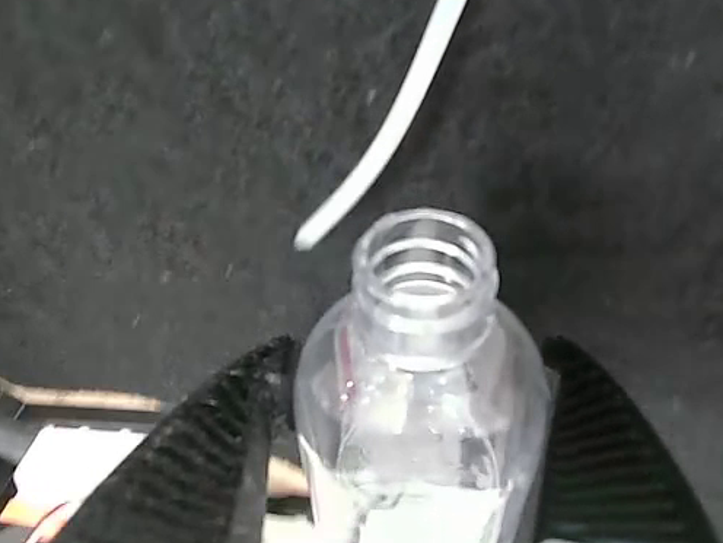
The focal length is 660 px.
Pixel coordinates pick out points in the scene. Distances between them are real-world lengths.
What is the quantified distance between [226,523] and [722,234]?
0.09 meters

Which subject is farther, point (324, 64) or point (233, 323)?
point (233, 323)

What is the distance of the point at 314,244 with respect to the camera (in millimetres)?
128

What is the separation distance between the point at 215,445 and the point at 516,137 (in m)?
0.07

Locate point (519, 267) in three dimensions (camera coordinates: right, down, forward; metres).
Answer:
(0.029, -0.001, 0.119)

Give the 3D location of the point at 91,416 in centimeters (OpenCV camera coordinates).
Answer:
(-8.1, 4.4, 20.0)

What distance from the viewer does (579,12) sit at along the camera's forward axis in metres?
0.09

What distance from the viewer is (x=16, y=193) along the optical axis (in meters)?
0.14

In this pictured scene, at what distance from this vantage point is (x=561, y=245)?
0.11 m

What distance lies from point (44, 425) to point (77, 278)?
0.263 ft

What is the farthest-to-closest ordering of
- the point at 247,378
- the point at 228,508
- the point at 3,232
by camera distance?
the point at 3,232 > the point at 247,378 > the point at 228,508

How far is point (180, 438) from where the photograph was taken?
0.10 meters

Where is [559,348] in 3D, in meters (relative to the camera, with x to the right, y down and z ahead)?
(0.038, 0.015, 0.127)

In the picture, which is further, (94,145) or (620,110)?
(94,145)

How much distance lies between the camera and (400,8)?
0.09 meters

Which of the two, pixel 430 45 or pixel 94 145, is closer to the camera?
pixel 430 45

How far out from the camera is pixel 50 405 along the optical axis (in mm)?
201

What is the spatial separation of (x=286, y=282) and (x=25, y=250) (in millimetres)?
62

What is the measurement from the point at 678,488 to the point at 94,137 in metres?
0.11

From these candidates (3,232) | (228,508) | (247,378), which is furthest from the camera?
(3,232)

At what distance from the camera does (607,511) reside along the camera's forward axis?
87 millimetres

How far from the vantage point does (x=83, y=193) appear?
0.13 meters

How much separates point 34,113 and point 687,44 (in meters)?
0.11
